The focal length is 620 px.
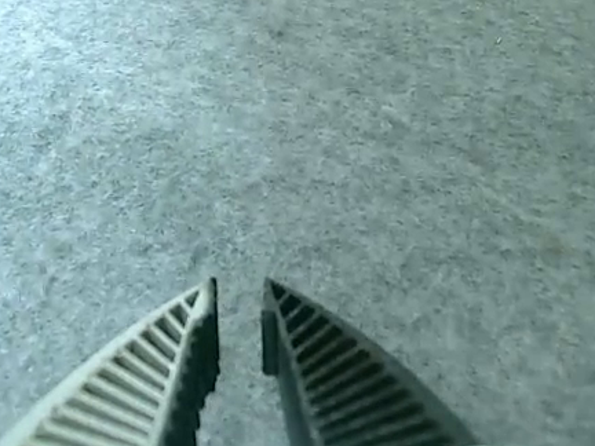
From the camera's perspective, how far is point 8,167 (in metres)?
0.225

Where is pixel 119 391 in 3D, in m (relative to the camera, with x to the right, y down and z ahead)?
(-0.028, 0.026, 0.097)

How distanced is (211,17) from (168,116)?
5.9 cm

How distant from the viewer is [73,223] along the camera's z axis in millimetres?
213

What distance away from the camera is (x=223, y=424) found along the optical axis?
6.98 inches

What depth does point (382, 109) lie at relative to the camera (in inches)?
9.40

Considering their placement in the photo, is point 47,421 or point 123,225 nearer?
point 47,421

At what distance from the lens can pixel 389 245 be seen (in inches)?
8.14

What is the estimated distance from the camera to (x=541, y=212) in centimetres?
21.4

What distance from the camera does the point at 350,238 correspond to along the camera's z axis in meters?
0.208

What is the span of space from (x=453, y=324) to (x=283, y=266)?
5.6 centimetres

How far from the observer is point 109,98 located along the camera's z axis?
24.3cm

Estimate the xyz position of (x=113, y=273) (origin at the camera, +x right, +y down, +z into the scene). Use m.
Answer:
(-0.060, 0.016, 0.203)

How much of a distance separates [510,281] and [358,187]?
0.193ft

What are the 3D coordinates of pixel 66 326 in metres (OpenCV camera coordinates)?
(-0.071, 0.032, 0.193)

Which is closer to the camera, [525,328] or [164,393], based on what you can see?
[164,393]

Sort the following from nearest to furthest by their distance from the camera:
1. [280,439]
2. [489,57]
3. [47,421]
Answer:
[47,421] < [280,439] < [489,57]

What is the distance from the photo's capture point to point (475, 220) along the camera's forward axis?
0.212m

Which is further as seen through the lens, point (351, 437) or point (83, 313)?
point (83, 313)

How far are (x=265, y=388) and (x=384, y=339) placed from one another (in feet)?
0.127

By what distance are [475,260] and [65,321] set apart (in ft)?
0.433

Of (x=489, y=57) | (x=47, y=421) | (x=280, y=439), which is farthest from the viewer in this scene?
(x=489, y=57)

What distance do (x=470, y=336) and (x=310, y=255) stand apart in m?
0.055
